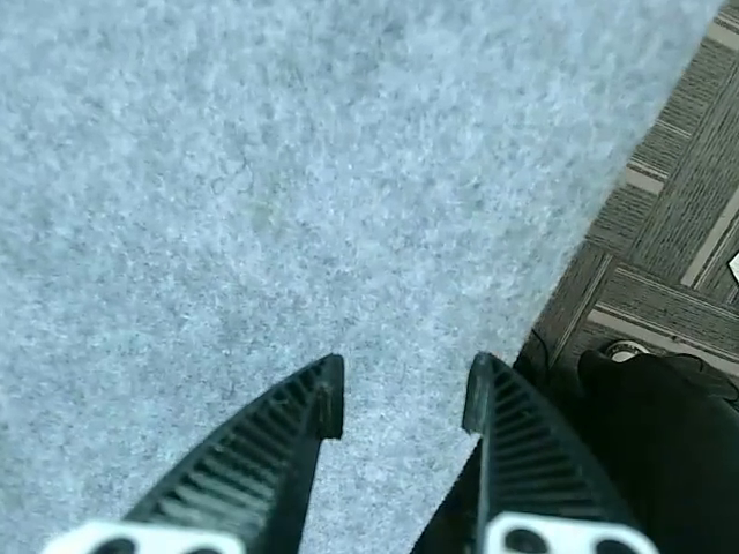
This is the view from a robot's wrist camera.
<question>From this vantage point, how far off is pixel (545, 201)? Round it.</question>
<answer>15 centimetres.</answer>
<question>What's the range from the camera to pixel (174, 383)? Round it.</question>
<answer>17 centimetres.</answer>
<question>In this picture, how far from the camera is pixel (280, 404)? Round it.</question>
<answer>11 centimetres.</answer>
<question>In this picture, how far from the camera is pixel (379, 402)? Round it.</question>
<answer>17 centimetres.</answer>
